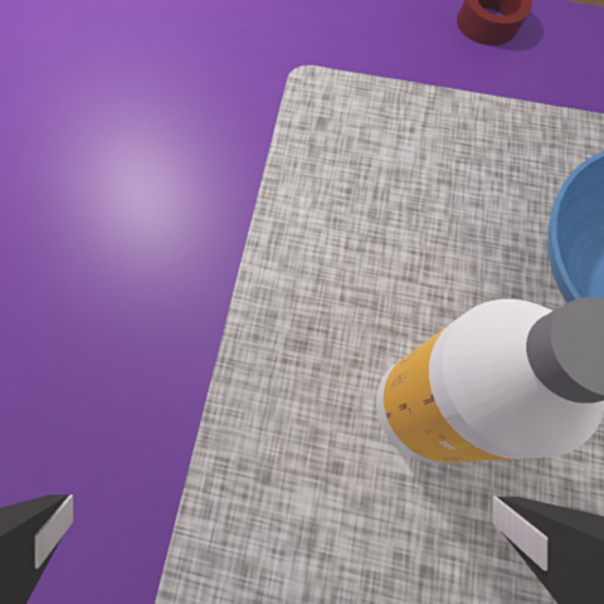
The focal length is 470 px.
**Please estimate the fingertips' distance from the bottle located at x=512, y=381.**
90 millimeters

**So is the roll of tape located at x=492, y=25 left of the fingers, or right of them?**
Right

**Along the approach direction, how far is the roll of tape located at x=492, y=25 past the fingertips?**
228 millimeters

**Tell me the gap between the fingertips and the spot at x=321, y=587.**
150 millimeters

**In the wrist cam view, is the roll of tape located at x=492, y=25 up or down from where the gripper points, and by how much?**
Up: 254 millimeters

